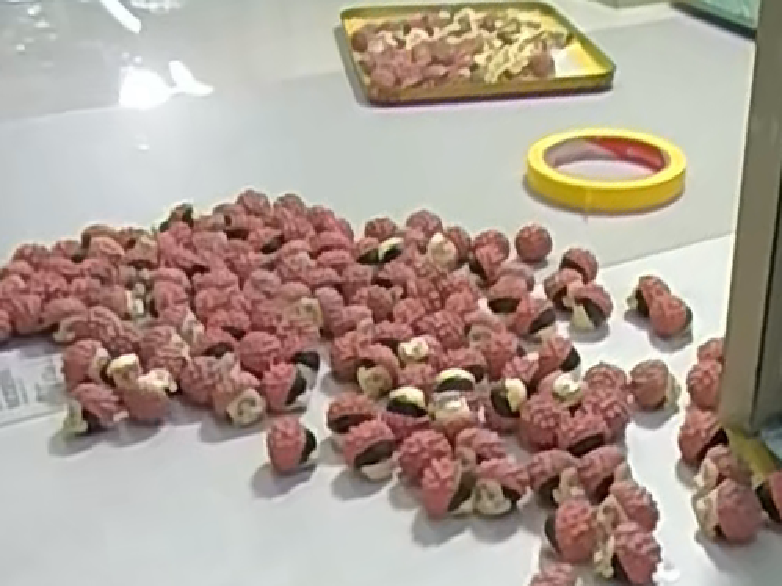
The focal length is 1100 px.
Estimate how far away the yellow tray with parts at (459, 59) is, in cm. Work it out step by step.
Edge pixels: (341, 57), (599, 47)
Actual size ~ 22.2 cm
Size in the image = sqrt((599 - 341)**2 + (57 - 47)**2) = 258 px
Distance from the camera = focal length * actual size / size in the image = 1100 * 22.2 / 258 = 94.7 cm
